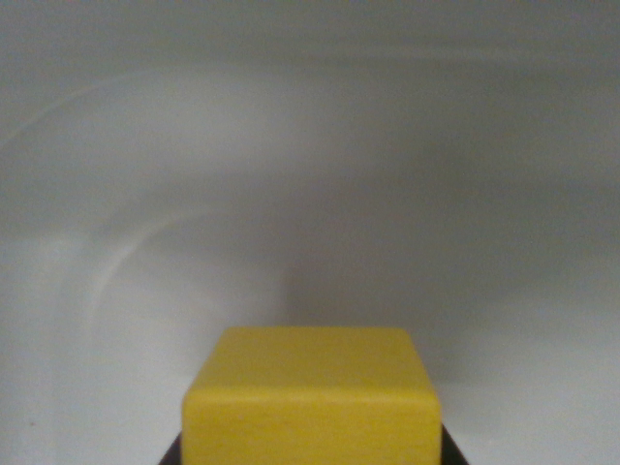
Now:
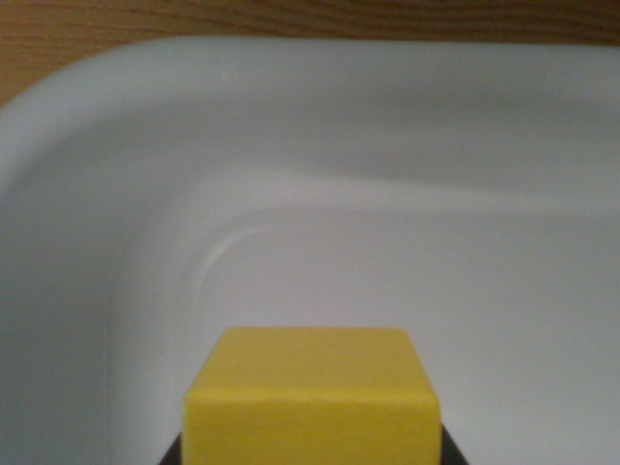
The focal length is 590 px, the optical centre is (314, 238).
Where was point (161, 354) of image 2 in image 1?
[29, 425]
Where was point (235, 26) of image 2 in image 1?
out of view
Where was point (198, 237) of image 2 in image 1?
[86, 226]
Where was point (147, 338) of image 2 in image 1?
[5, 398]
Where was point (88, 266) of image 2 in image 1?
out of view
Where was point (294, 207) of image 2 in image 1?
[254, 174]
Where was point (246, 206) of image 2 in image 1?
[170, 172]
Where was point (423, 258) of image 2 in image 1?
[479, 263]
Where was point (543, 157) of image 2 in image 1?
out of view
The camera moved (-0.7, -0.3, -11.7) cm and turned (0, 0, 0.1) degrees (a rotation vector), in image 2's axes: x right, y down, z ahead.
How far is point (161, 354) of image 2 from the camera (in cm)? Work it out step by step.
In image 1: (29, 425)
Lens distortion: small
With the camera's turn undone = (29, 425) rotated by (0, 0, -0.1) degrees = (29, 425)
Shift in x = 29 - 161 = -132 px
Pixels from centre = 29 - 314 = -285 px
Depth = (focal length * move right - pixels from centre * move ahead) / shift = (590 * (-0.7) - (-285) * (-11.7)) / (-132) = (-413 - 3334.5) / (-132) = -3747.5 / (-132) = 28.4 cm
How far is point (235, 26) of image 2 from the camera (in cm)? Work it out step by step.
In image 1: out of view, so can't triangulate
Depth by eye ~ 27.0 cm
